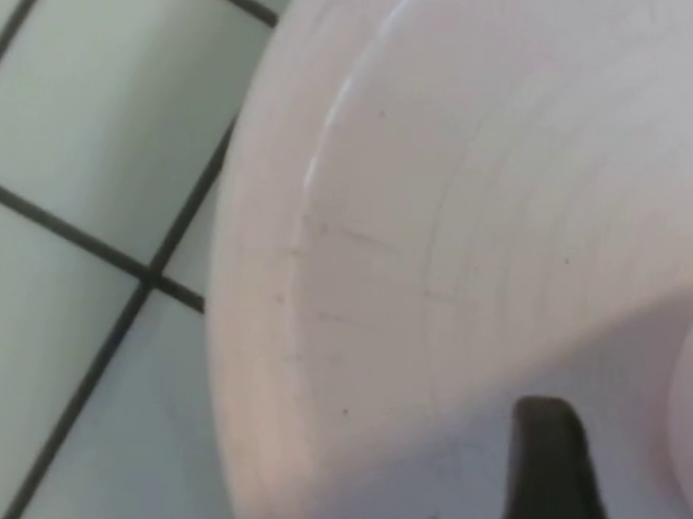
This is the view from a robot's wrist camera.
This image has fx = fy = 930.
distance from the plate at (478, 161) to the surface at (420, 132)?
Answer:
The Euclidean distance from the plate at (478, 161) to the surface at (420, 132) measures 12 millimeters.
I want to know how far the plate at (478, 161) is from the camera.
Answer:
The z-distance from the camera to the plate at (478, 161) is 176 millimeters.
depth from camera for the surface at (146, 6)
Answer:
The depth of the surface at (146, 6) is 199 millimeters.
What's the z-distance of the surface at (0, 49) from the camera?
Answer:
The photo places the surface at (0, 49) at a depth of 196 millimeters.
Work out how far the surface at (572, 229) is from the camera's viewpoint.
Answer:
Judging by eye, the surface at (572, 229) is 176 millimeters from the camera.
